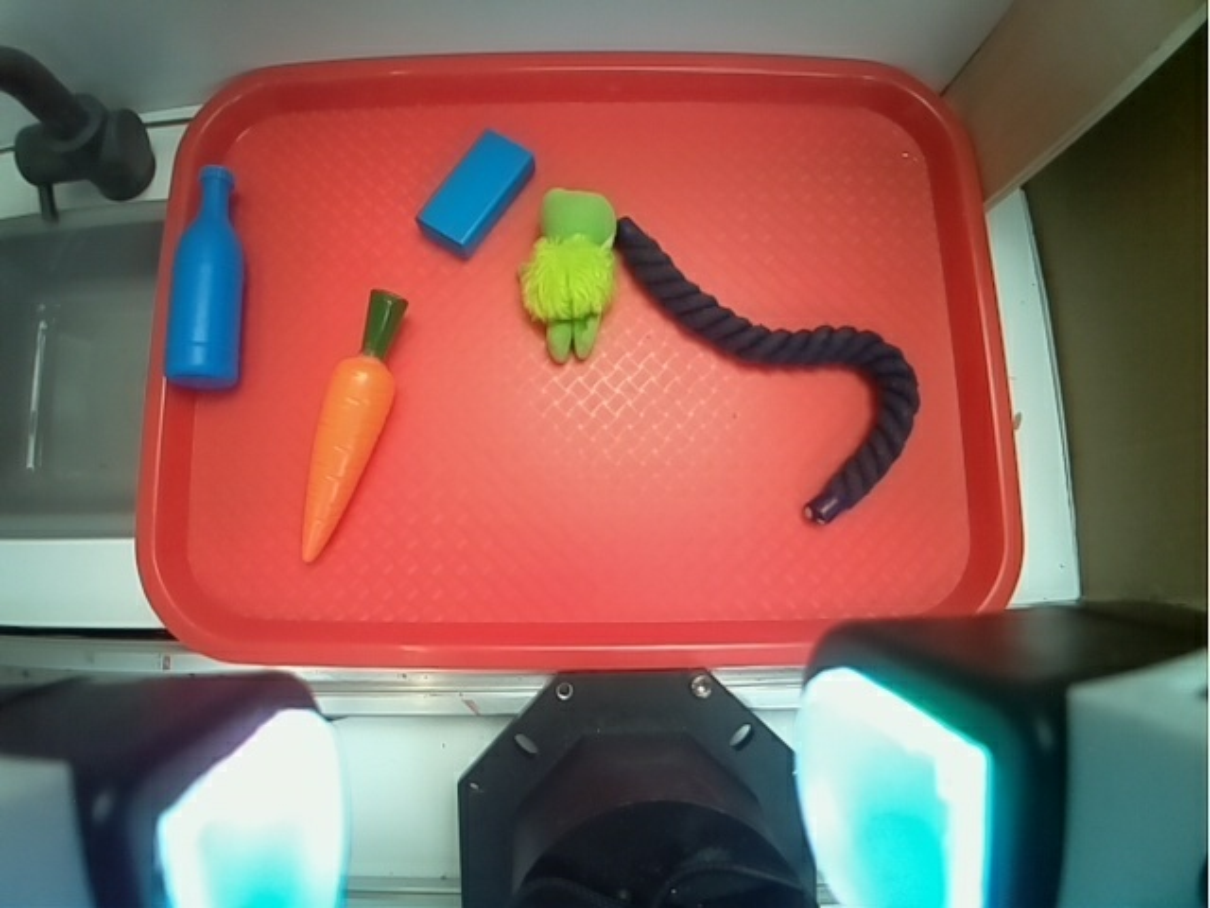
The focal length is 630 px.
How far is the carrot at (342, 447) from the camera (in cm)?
30.2
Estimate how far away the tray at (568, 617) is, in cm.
31.1
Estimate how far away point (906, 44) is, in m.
0.308
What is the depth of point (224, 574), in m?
0.298
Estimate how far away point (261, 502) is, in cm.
30.3
